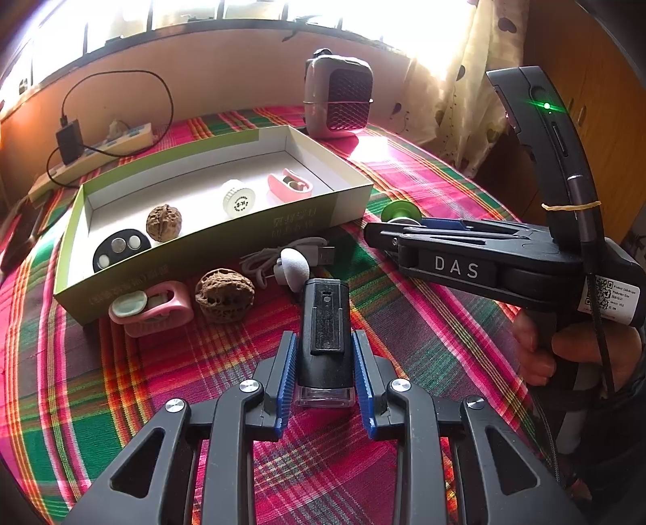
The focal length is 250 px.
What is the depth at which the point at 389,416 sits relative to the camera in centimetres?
6.7

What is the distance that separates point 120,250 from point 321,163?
0.634 ft

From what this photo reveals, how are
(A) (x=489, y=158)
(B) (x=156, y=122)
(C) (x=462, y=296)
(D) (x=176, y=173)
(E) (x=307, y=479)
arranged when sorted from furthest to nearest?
(A) (x=489, y=158) > (B) (x=156, y=122) > (D) (x=176, y=173) > (C) (x=462, y=296) > (E) (x=307, y=479)

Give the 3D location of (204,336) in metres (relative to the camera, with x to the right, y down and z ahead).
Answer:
(-0.064, 0.034, 0.123)

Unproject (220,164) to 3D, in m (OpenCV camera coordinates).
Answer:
(-0.111, -0.119, 0.235)

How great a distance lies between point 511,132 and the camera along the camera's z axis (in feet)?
1.97

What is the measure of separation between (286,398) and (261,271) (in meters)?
0.08

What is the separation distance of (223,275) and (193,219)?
92mm

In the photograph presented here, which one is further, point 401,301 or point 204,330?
point 401,301

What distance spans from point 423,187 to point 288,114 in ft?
1.04

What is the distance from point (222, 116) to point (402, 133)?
54.0 centimetres

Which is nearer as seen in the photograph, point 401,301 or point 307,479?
point 307,479

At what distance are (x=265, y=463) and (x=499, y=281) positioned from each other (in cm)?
12.4

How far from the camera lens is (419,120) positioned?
0.60 m

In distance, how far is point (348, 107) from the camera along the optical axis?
0.30 metres

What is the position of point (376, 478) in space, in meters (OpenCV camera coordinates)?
(0.026, 0.097, 0.087)

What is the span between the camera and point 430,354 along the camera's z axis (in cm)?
13.5

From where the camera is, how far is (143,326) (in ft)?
0.36

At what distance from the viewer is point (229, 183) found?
6.64 inches

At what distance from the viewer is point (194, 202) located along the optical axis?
7.53 inches

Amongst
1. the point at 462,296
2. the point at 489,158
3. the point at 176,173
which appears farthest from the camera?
the point at 489,158

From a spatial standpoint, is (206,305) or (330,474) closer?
(330,474)

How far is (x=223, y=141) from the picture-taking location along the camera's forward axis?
0.722 feet
